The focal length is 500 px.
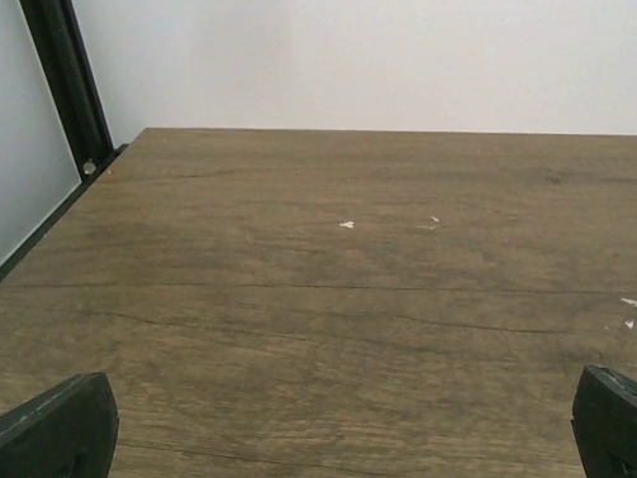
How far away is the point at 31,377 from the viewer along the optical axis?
257mm

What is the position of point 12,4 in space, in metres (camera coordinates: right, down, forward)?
(-0.249, -0.191, 0.405)

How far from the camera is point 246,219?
14.46 inches

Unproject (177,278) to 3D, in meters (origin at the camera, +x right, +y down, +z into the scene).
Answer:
(-0.088, 0.025, 0.316)

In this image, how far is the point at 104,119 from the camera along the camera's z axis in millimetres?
504

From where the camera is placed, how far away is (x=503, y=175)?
407mm

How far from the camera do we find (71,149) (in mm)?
490

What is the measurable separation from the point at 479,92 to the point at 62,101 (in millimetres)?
388

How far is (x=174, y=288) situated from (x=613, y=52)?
416 mm

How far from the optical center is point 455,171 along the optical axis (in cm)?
41.6

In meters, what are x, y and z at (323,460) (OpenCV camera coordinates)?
(0.002, 0.094, 0.214)

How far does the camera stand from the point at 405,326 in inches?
10.81

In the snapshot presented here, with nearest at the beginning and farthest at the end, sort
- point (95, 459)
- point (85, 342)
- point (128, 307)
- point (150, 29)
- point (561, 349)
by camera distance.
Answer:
point (95, 459) → point (561, 349) → point (85, 342) → point (128, 307) → point (150, 29)

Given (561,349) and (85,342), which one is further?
(85,342)

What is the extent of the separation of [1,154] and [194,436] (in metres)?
0.306

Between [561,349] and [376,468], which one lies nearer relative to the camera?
[376,468]

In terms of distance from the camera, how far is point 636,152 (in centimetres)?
43.3

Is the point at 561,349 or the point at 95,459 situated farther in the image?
the point at 561,349

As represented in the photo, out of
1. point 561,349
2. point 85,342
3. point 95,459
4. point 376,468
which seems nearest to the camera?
point 95,459

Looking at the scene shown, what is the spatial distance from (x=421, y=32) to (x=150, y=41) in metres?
0.248

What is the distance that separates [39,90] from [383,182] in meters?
0.314

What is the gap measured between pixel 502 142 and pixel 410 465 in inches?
13.30

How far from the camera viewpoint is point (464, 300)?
11.35 inches
